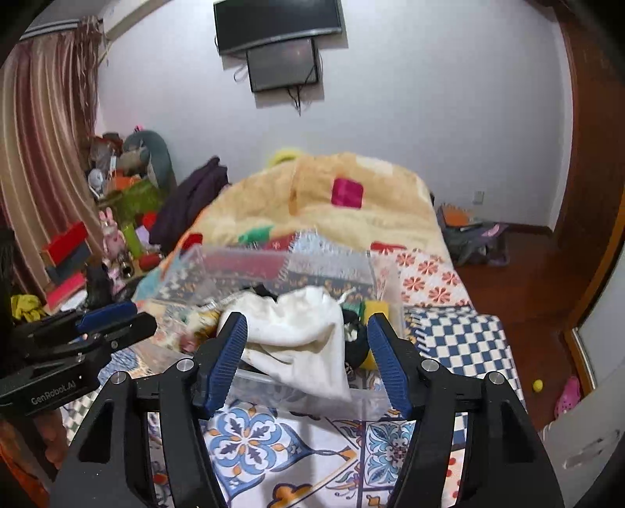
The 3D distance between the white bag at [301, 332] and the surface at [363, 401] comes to 68 mm.
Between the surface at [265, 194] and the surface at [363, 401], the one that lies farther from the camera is the surface at [265, 194].
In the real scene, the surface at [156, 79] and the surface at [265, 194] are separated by 1531 mm, point to point.
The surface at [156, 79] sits 1118 mm from the camera.
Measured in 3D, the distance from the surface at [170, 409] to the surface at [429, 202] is 745 mm.
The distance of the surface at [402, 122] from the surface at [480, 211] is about 835 mm.
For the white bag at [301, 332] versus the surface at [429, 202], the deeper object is the surface at [429, 202].
